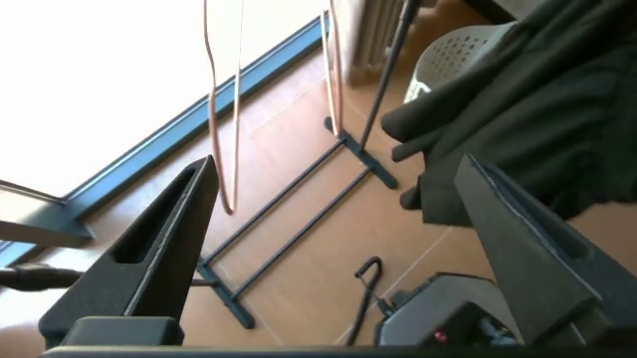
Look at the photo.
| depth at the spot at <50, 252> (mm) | 1297 |
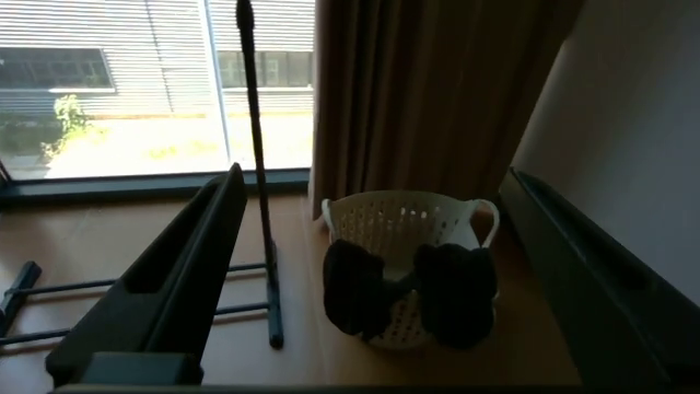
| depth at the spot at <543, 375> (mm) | 1061 |
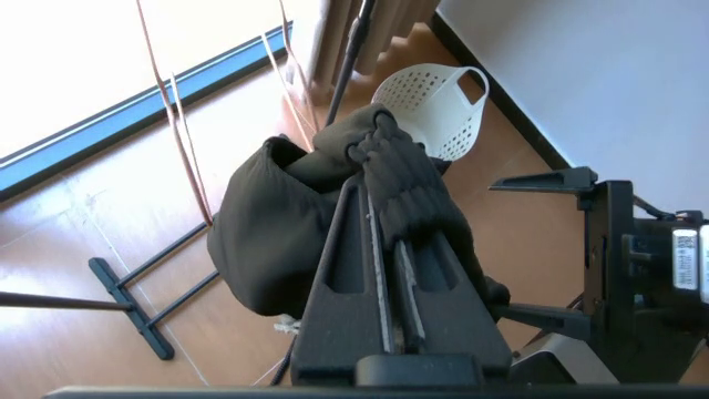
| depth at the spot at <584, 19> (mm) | 1241 |
